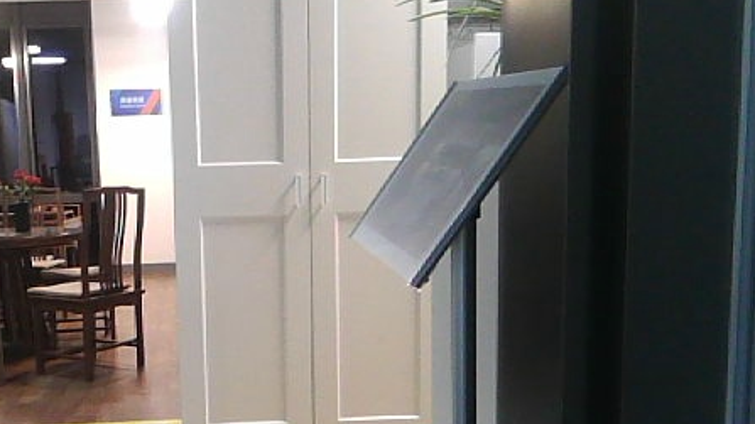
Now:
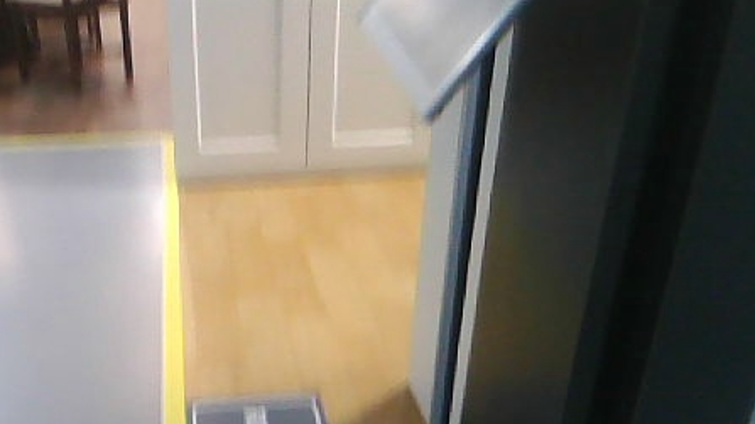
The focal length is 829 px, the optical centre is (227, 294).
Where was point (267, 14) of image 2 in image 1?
[272, 300]
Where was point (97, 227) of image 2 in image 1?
out of view
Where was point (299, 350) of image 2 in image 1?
out of view
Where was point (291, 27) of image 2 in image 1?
[294, 312]
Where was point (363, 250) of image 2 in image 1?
out of view
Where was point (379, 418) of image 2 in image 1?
out of view
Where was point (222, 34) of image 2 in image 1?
[229, 318]
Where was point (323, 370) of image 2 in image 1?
out of view
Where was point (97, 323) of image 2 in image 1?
out of view
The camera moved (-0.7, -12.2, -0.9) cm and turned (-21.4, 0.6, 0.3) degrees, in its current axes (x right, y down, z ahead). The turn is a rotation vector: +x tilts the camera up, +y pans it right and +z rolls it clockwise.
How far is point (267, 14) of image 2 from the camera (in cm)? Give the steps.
Match in image 1: (272, 300)
Lens distortion: small
Without the rotation = (272, 300) rotated by (21.4, -0.6, -0.3) degrees = (265, -24)
Shift in y = -24 − 14 = -38 px
Pixels from centre = -24 − 294 = -318 px
Depth = (focal length × move down − pixels from centre × move ahead) ÷ shift = (829 × (-12.2) − (-318) × (-0.9)) ÷ (-38) = (-10113.8 − 286.2) ÷ (-38) = -10400 ÷ (-38) = 273.7 cm
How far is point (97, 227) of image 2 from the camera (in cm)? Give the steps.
Match in image 1: out of view, so can't triangulate
Depth by eye ≈ 264.7 cm
